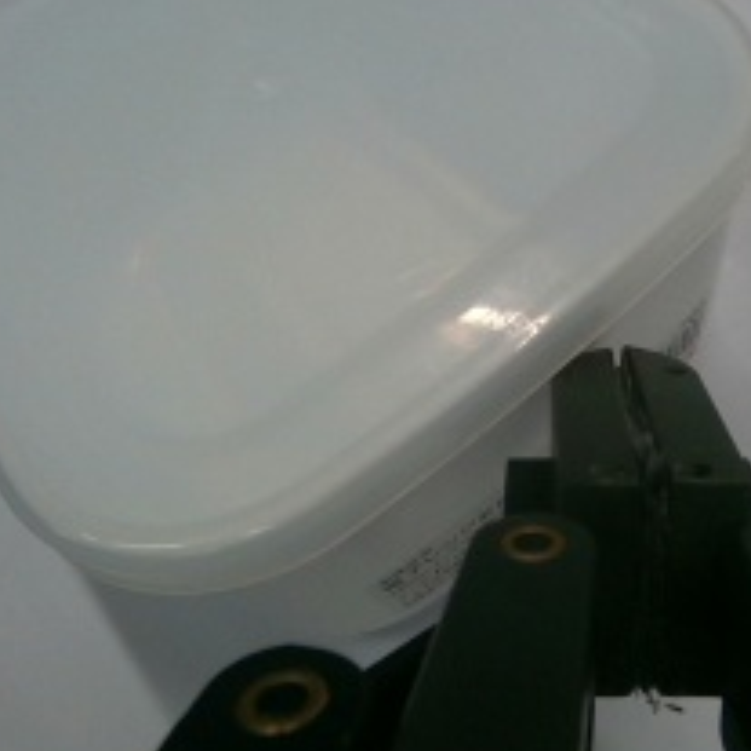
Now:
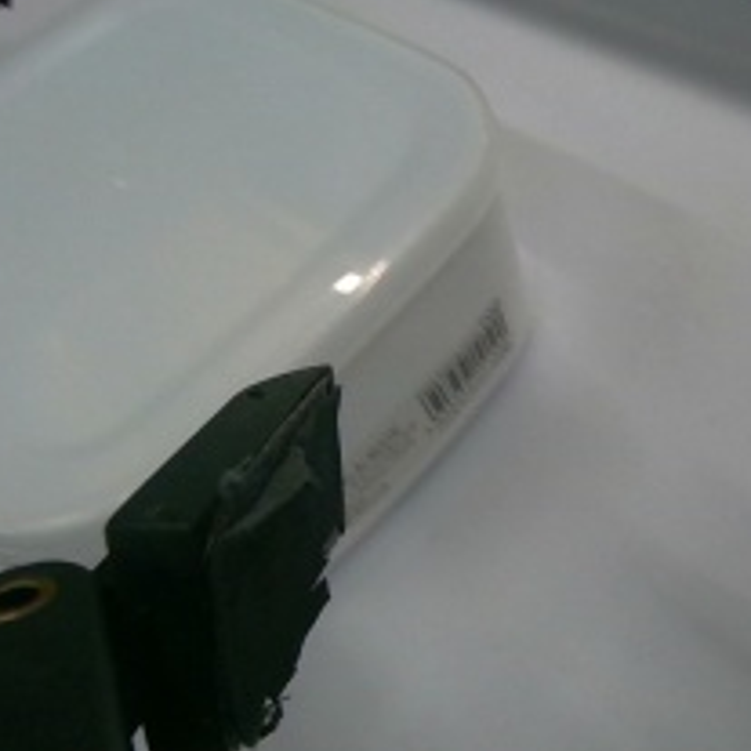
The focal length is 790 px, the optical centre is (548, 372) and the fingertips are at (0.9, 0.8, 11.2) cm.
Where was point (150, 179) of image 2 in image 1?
[305, 93]
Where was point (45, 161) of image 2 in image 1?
[173, 47]
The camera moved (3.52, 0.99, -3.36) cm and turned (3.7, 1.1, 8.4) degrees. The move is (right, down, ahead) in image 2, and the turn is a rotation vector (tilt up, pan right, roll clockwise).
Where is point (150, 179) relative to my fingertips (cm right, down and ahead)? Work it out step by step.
Same point in image 1: (305, 93)
Lens distortion: small
With the camera's turn undone = (305, 93) rotated by (-3.7, -1.1, -8.4) degrees = (259, 186)
Parallax in x = 259 − 150 = 109 px
Pixels from centre = 259 − 548 = -289 px
Depth = (focal length × move right − pixels from centre × move ahead) ÷ parallax = (790 × 3.52 − (-289) × (-3.36)) ÷ 109 = (2780.8 − 971.04) ÷ 109 = 1809.76 ÷ 109 = 16.6 cm
Right of the camera = (x − centre x) × depth ÷ focal length = (150 − 548) × 16.6 ÷ 790 = -8.4 cm
Down from the camera = (y − centre y) × depth ÷ focal length = (179 − 372) × 16.6 ÷ 790 = -4.1 cm
From the fingertips = (right, down, depth) − fingertips = (-8.4, -4.1, 16.6) − (0.9, 0.8, 11.2) = (-9.3, -4.9, 5.4) cm
Is that point where the fingertips would close? no
